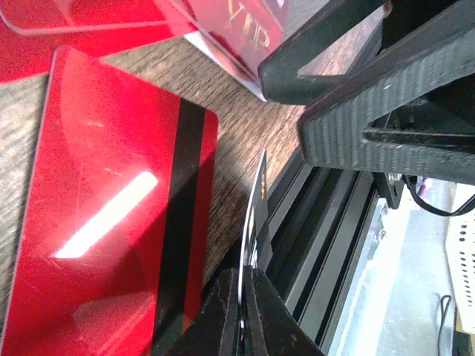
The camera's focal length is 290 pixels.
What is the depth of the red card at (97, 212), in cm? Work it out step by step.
Real span ≈ 5.2 cm
Opposite edges: (28, 200), (205, 232)
Apparent span = √((205 - 28)² + (232 - 200)²) = 180 px
Depth = focal length × real span / apparent span = 290 × 5.2 / 180 = 8.4 cm
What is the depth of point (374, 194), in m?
0.225
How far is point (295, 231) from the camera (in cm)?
15.7
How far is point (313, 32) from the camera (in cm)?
10.2
